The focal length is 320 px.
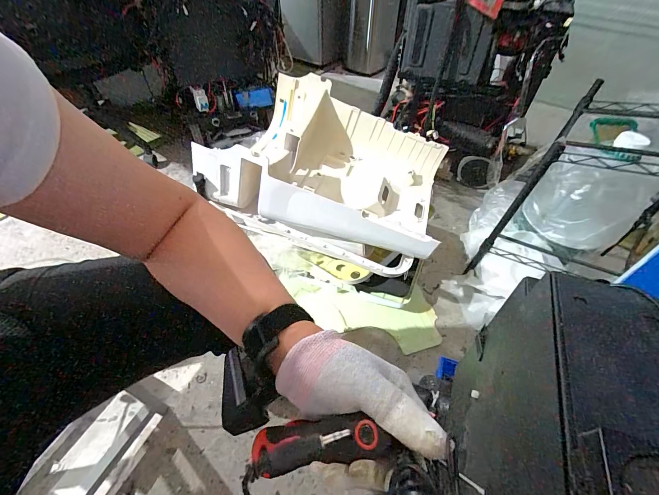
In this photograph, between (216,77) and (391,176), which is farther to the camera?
(216,77)

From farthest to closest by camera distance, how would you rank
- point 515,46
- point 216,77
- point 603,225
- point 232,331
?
point 216,77 → point 515,46 → point 603,225 → point 232,331

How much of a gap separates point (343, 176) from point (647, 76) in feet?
5.960

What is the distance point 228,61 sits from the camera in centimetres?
131.9

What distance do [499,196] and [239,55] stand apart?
3.771 ft

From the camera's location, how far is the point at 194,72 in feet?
4.237

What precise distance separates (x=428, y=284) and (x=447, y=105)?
65.8 centimetres

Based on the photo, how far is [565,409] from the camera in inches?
8.49

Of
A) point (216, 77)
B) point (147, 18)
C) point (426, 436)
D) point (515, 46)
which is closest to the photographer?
point (426, 436)

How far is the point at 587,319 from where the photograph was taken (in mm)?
249

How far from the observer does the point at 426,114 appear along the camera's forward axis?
121.1 cm

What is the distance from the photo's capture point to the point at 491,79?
1050 mm

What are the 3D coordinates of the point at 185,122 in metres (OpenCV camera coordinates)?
(-0.629, -0.548, 1.398)

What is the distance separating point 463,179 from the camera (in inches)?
51.14

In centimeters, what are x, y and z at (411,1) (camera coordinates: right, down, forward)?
(24.3, -73.0, 94.7)

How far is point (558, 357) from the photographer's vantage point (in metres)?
0.238

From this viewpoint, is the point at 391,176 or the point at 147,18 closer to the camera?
the point at 391,176

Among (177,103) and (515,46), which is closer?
(515,46)

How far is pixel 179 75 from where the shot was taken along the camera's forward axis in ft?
4.164

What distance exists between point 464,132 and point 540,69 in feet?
0.889

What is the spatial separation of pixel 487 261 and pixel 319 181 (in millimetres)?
525

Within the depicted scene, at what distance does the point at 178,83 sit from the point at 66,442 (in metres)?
1.238

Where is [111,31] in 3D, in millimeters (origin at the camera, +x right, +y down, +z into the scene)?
(-777, -771, 1141)
